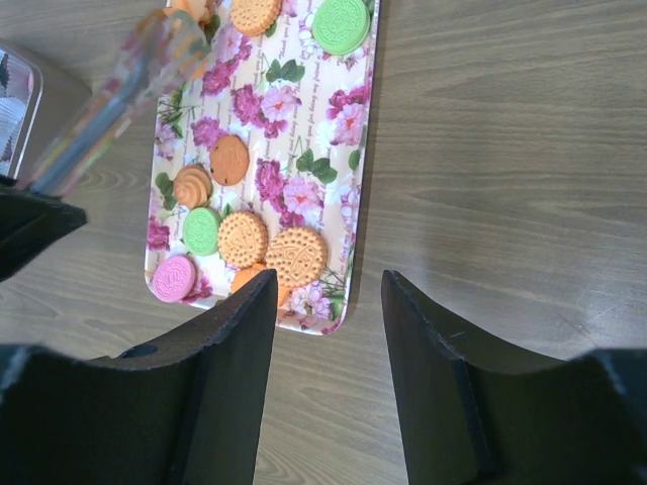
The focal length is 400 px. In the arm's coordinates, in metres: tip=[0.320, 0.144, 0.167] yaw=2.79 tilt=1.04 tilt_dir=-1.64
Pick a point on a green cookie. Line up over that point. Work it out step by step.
Green cookie: at (342, 20)
Where the gripper would land: (417, 286)
Gap right in the picture ~ -0.044 m
Gap up in the picture ~ 0.198 m
Picture right, in the arm's axes = (cos(yaw), sin(yaw)) = (cos(2.79), sin(2.79)) = (-0.939, 0.344)
Picture up, in the arm's axes = (-sin(yaw), cos(yaw)) = (-0.344, -0.939)
Move = gap right * picture right + gap up * picture up = -0.044 * (-0.939, 0.344) + 0.198 * (-0.344, -0.939) = (-0.027, -0.201) m
Goal = tip + move = (0.320, 0.144) + (-0.027, -0.201) = (0.293, -0.057) m
Distance to move = sqrt((-0.027)**2 + (-0.201)**2) = 0.203 m
Lined up before moving (within 0.02 m)? 0.203 >= 0.02, so no
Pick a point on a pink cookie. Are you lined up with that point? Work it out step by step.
Pink cookie: at (174, 280)
Where the gripper would land: (417, 286)
Gap right in the picture ~ -0.218 m
Gap up in the picture ~ 0.005 m
Picture right, in the arm's axes = (cos(yaw), sin(yaw)) = (cos(2.79), sin(2.79)) = (-0.939, 0.344)
Picture up, in the arm's axes = (-sin(yaw), cos(yaw)) = (-0.344, -0.939)
Move = gap right * picture right + gap up * picture up = -0.218 * (-0.939, 0.344) + 0.005 * (-0.344, -0.939) = (0.203, -0.080) m
Goal = tip + move = (0.320, 0.144) + (0.203, -0.080) = (0.523, 0.064) m
Distance to move = sqrt(0.203**2 + (-0.080)**2) = 0.218 m
Lined up (within 0.02 m)? 0.218 >= 0.02, so no
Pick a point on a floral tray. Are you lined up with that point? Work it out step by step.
Floral tray: at (293, 100)
Where the gripper would land: (417, 286)
Gap right in the picture ~ -0.092 m
Gap up in the picture ~ 0.149 m
Picture right, in the arm's axes = (cos(yaw), sin(yaw)) = (cos(2.79), sin(2.79)) = (-0.939, 0.344)
Picture up, in the arm's axes = (-sin(yaw), cos(yaw)) = (-0.344, -0.939)
Move = gap right * picture right + gap up * picture up = -0.092 * (-0.939, 0.344) + 0.149 * (-0.344, -0.939) = (0.035, -0.172) m
Goal = tip + move = (0.320, 0.144) + (0.035, -0.172) = (0.355, -0.028) m
Distance to move = sqrt(0.035**2 + (-0.172)**2) = 0.176 m
Lined up (within 0.02 m)? 0.176 >= 0.02, so no
